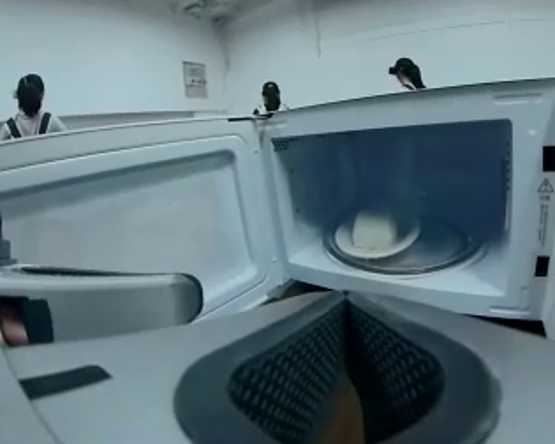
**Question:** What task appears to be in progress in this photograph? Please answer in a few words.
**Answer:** Loading or unloading a microwave

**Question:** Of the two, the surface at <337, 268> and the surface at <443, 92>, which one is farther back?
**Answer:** the surface at <337, 268>

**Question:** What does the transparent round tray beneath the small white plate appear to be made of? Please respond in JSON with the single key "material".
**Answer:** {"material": "glass"}

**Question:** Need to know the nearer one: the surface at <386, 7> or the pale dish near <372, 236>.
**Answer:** the pale dish near <372, 236>

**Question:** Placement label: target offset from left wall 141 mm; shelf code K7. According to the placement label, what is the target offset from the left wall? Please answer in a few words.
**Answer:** 141 mm

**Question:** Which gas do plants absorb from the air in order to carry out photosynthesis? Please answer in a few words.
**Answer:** Carbon dioxide

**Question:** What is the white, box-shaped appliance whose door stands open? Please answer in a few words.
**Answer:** A microwave oven

